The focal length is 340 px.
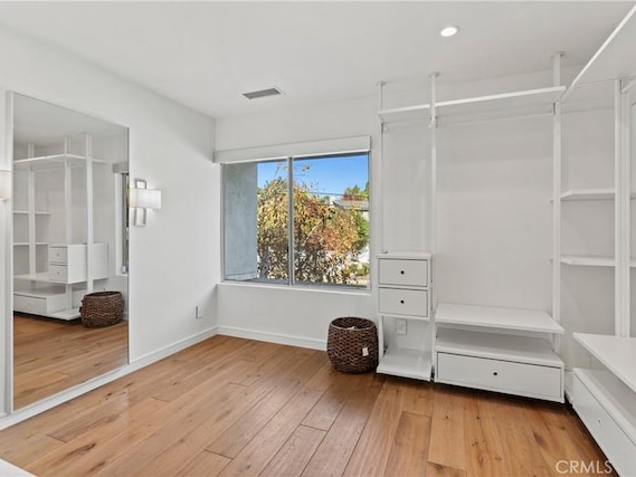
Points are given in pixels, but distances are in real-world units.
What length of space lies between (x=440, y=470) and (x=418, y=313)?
1.13 metres

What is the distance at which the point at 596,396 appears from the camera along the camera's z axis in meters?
1.79

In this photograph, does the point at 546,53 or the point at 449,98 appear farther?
the point at 449,98

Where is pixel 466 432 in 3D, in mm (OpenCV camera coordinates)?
(887, 1160, 2007)

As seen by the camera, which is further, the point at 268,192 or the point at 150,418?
the point at 268,192

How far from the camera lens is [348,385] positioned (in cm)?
263

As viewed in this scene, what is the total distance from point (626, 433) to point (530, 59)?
2.42 m

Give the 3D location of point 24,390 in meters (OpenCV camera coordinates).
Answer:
(-1.88, 0.97, 2.16)

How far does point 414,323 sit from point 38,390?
2866mm

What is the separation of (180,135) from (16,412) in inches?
100

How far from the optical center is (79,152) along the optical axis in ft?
8.16

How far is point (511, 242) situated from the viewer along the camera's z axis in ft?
9.14

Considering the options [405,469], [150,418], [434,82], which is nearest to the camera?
[405,469]

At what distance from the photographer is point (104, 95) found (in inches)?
105

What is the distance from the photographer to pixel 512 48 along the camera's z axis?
2.35 m

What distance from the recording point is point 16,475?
122 centimetres

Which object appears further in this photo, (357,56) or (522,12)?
(357,56)

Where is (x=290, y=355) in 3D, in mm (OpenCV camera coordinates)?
(-270, 1132, 3247)

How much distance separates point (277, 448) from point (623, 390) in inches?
74.9

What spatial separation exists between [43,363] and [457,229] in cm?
330

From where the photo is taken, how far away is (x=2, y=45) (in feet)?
6.78

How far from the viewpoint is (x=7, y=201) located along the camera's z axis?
6.82 feet

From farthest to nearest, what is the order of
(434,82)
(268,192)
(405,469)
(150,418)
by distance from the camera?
(268,192) > (434,82) > (150,418) > (405,469)
